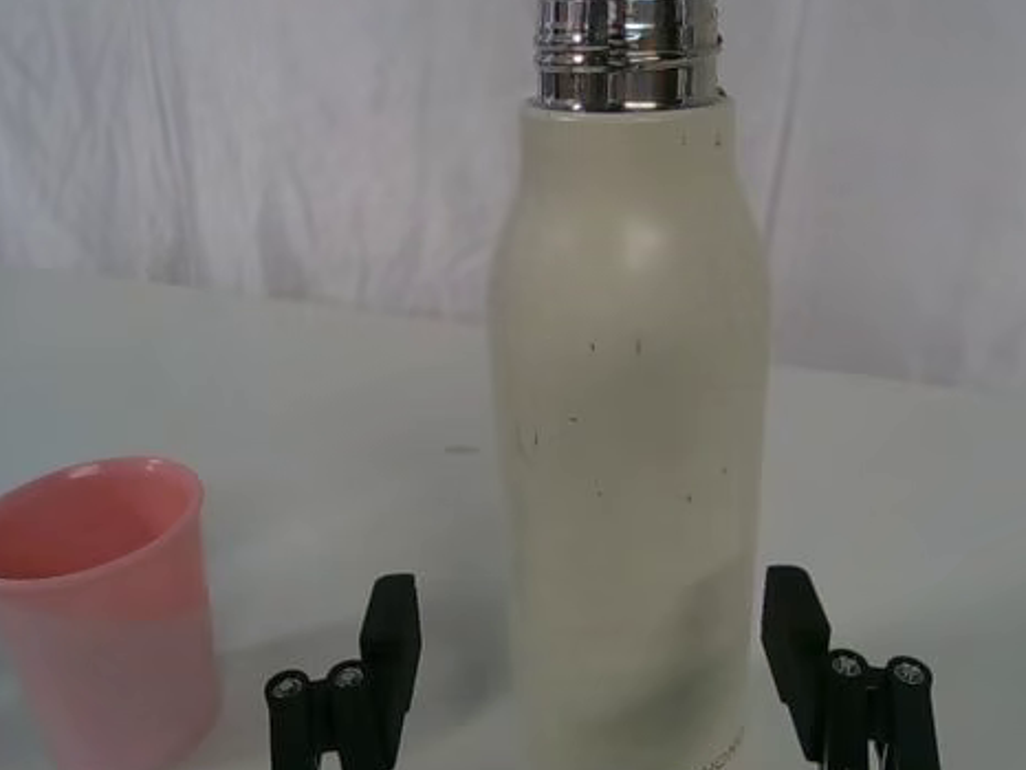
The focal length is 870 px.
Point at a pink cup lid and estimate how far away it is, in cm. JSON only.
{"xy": [95, 612], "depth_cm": 23.9}
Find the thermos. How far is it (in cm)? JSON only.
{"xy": [628, 438], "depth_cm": 16.9}
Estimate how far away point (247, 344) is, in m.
0.628
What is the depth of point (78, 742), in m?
0.260
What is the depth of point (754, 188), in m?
0.586
